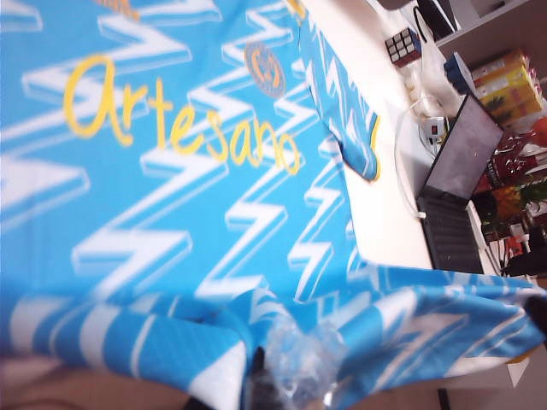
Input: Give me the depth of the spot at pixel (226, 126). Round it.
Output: I'd estimate 40cm.
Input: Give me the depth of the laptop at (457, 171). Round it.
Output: I'd estimate 82cm.
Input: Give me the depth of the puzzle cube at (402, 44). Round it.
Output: I'd estimate 88cm.
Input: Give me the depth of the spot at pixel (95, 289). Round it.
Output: I'd estimate 25cm.
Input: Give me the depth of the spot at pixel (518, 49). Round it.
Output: I'd estimate 103cm.
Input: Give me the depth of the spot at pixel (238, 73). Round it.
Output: I'd estimate 43cm.
